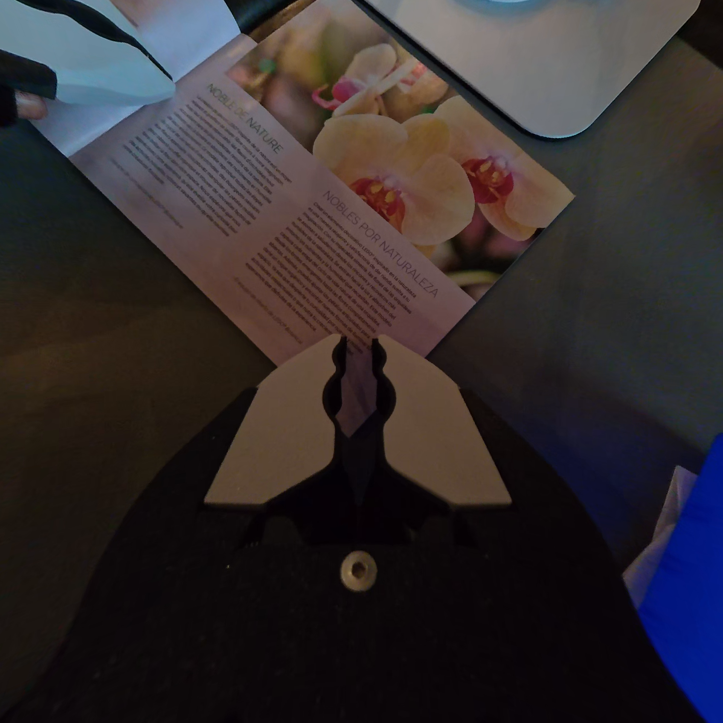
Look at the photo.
Find the distance between the surface at (209,299) and the surface at (611,20). (Unit: cm) Leave out the unit.
Answer:
28.1
Depth difference? the surface at (611,20) vs. the surface at (73,505). (Unit: cm) Leave out the unit.
Answer:
5.1
distance camera the surface at (209,299)
(Unit: cm) Leave out the unit.
Answer:
14.4
Please tell me the depth of the surface at (684,532) as seen from the camera. (Unit: cm) Leave out the unit.
Answer:
12.2
what is distance of the surface at (61,308) to the camera
(Unit: cm) Leave out the unit.
Answer:
14.0
